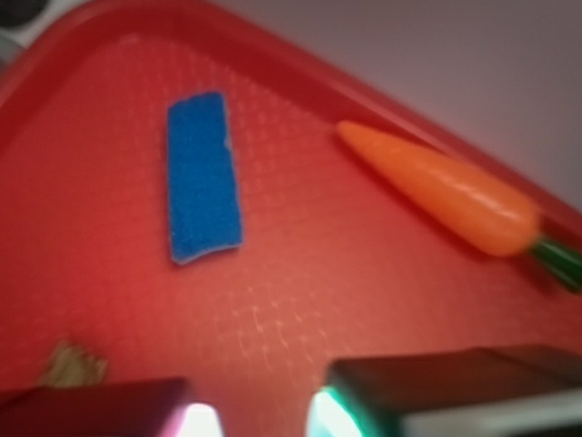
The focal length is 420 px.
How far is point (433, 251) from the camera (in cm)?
18.7
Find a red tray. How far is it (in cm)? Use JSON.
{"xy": [28, 234], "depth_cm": 17.3}
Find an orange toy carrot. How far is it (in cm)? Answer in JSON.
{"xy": [487, 212], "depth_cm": 17.4}
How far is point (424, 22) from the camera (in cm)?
22.0
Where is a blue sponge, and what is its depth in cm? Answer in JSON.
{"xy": [202, 185], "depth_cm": 17.7}
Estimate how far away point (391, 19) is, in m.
0.218
